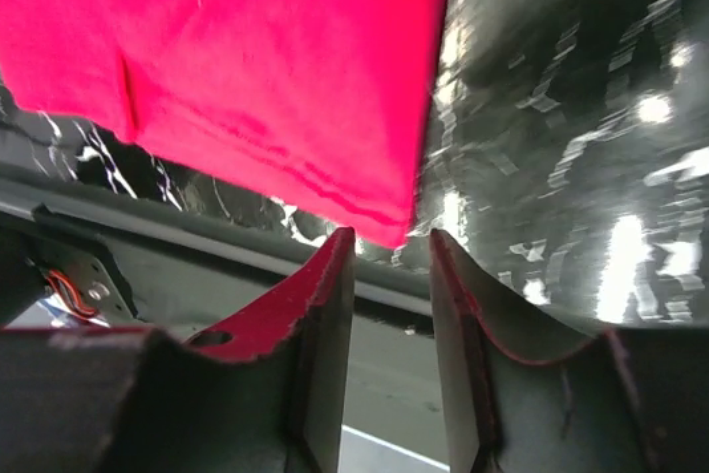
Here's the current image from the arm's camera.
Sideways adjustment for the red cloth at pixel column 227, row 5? 2 inches to the left
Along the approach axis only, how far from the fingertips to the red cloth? 3 inches
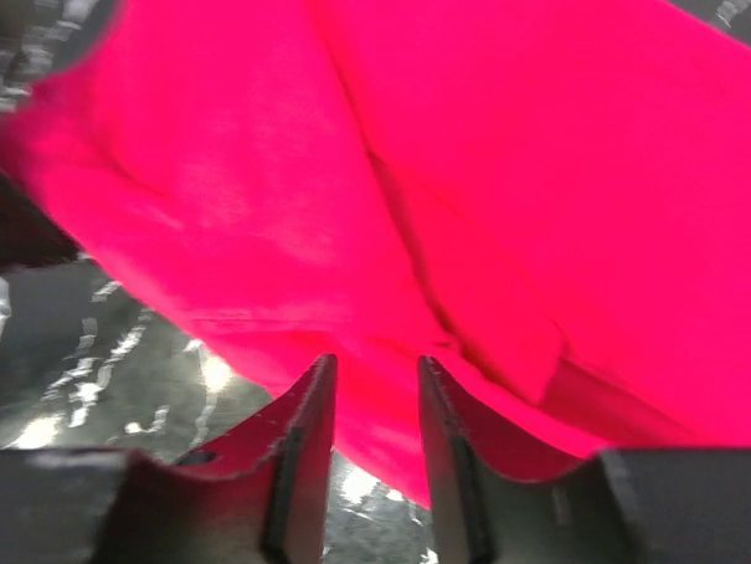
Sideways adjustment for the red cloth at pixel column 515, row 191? 2 inches to the right
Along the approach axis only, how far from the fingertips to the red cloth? 3 inches
